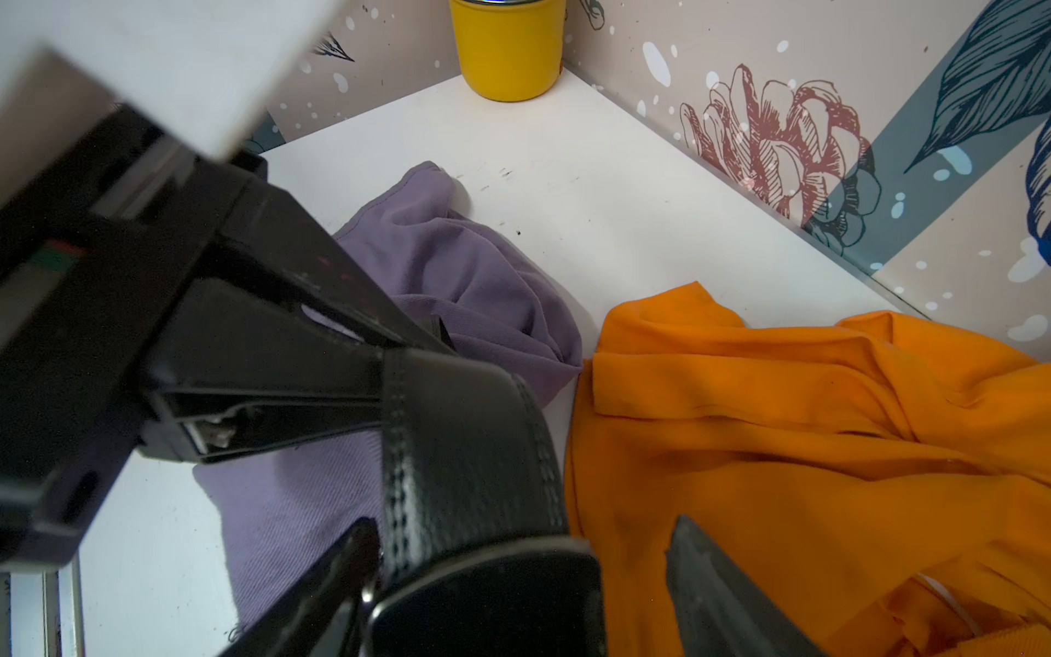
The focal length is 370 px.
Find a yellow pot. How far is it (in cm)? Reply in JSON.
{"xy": [509, 33], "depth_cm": 47.6}
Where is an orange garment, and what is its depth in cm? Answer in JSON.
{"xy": [848, 448], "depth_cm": 25.4}
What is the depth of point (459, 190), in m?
0.466
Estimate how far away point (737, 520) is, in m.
0.236
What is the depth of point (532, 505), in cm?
7.1
